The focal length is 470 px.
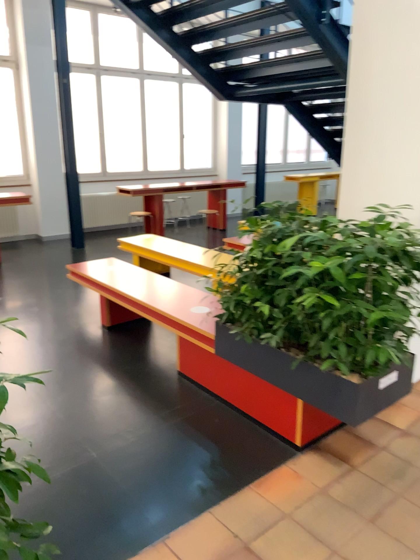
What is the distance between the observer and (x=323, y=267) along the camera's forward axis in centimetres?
209

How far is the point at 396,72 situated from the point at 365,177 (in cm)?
62

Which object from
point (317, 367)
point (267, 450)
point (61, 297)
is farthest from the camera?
point (61, 297)

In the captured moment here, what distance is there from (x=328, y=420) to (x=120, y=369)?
149cm

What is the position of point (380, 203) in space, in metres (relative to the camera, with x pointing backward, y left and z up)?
(-2.30, -0.84, 0.34)

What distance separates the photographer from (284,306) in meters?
2.40

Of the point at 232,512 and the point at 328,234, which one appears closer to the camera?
the point at 232,512

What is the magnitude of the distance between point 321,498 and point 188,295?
1778mm

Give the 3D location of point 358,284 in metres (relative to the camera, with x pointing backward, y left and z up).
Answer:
(-2.11, -0.67, -0.05)

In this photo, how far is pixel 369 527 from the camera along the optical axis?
1994mm

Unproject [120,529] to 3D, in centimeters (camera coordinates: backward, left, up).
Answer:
(-197, 37, -107)

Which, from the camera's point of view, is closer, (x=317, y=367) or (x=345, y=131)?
(x=317, y=367)

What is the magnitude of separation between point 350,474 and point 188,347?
1.26 m

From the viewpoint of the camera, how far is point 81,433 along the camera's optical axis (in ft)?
8.63

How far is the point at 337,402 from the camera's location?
7.13ft

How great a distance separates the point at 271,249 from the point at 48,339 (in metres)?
2.28

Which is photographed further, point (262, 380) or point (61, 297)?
point (61, 297)

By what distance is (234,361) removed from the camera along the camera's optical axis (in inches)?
109

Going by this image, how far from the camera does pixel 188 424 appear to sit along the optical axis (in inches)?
107

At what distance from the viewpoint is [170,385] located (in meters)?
3.16

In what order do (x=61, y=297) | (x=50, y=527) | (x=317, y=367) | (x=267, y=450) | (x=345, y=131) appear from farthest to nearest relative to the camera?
(x=61, y=297), (x=345, y=131), (x=267, y=450), (x=317, y=367), (x=50, y=527)

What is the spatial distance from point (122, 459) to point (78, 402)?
0.65 m

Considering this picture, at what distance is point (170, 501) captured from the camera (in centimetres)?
213
